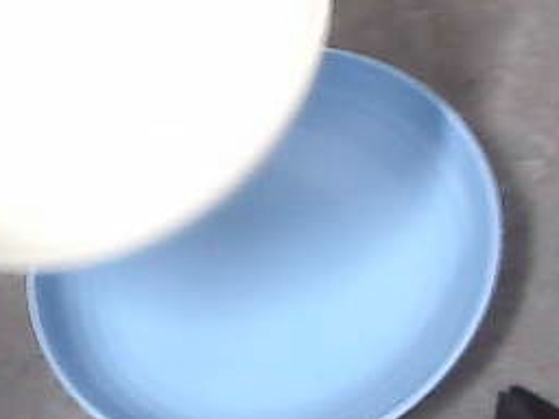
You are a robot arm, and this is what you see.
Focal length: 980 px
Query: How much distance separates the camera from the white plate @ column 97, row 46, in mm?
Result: Roughly 387 millimetres from the viewpoint.
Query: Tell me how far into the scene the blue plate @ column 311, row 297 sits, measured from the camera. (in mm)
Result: Approximately 425 millimetres.
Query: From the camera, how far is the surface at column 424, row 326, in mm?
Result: It's roughly 404 millimetres from the lens.
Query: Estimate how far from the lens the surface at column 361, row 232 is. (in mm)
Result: It's 437 millimetres away.
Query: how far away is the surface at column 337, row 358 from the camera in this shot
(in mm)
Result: It's 410 millimetres away.
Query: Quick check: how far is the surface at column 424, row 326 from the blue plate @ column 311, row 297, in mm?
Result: ~49 millimetres
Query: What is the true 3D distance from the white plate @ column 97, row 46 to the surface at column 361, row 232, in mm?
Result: Around 140 millimetres, point to point.
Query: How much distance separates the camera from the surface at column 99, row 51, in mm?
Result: Estimated at 386 millimetres.
